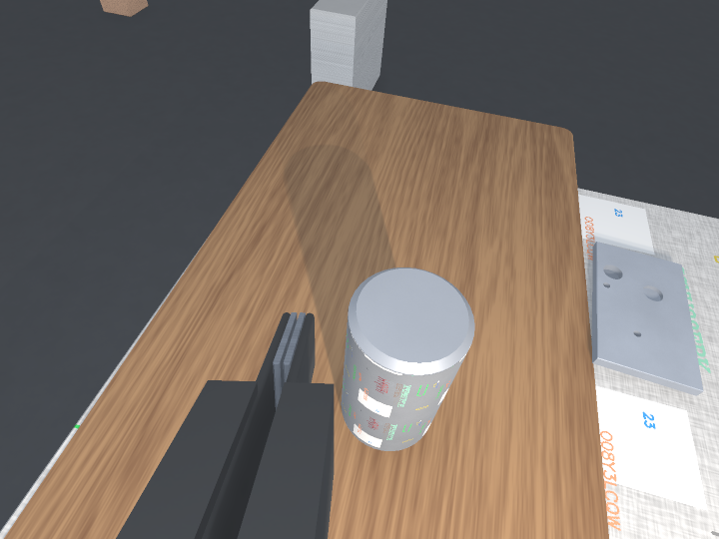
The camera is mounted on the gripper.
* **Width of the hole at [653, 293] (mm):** 17 mm
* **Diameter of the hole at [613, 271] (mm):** 17 mm
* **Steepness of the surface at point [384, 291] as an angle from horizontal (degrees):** 0 degrees
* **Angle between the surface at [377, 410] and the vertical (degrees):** 0 degrees
